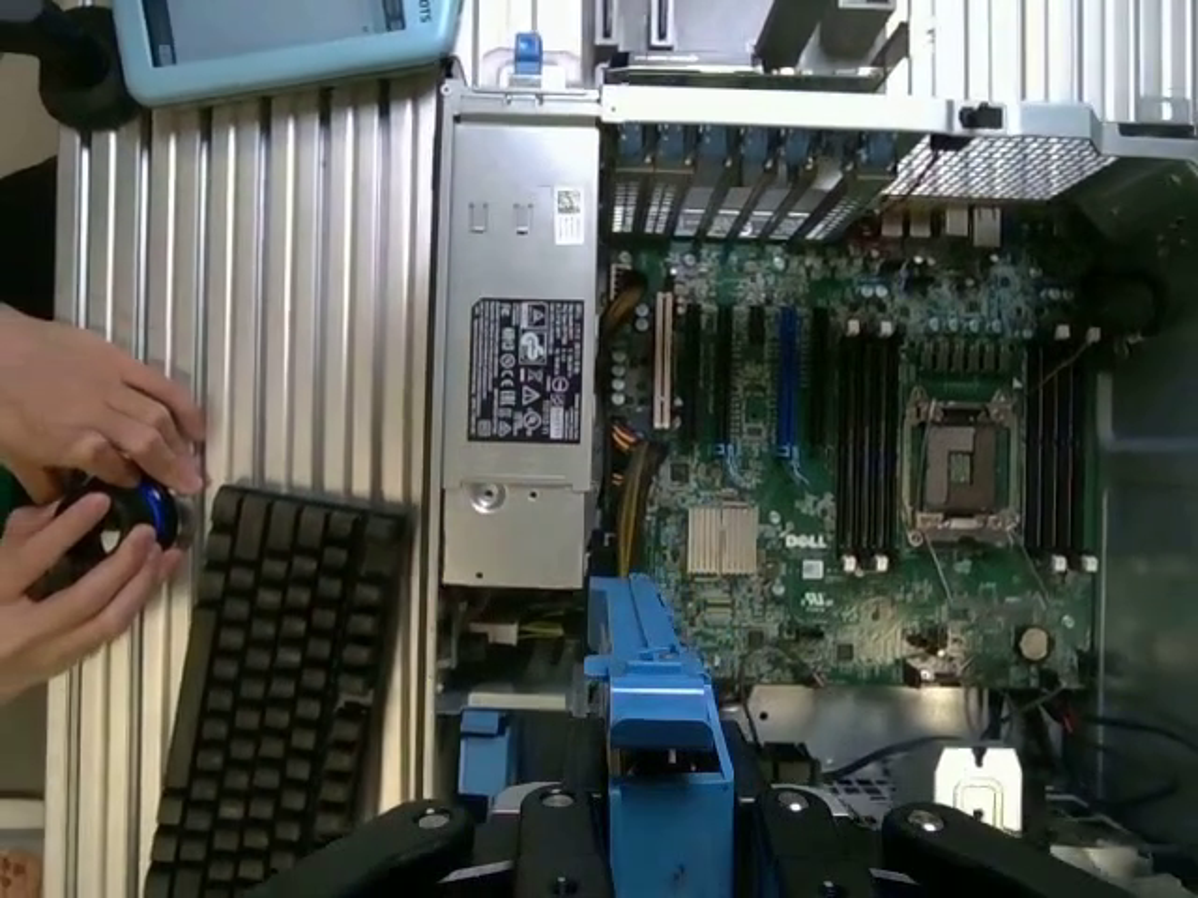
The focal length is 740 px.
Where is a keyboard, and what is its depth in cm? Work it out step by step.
Location: (296, 593)
Edge pixels: (183, 688), (376, 722)
Span in pixels = sqrt((376 - 183)^2 + (722 - 688)^2) = 196 px
Actual span: about 12.1 cm
Distance from the camera = focal length * actual span / span in pixels = 740 * 12.1 / 196 = 45.7 cm
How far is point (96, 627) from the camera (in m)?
0.434
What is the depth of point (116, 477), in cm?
44.8
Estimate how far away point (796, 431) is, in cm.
47.7
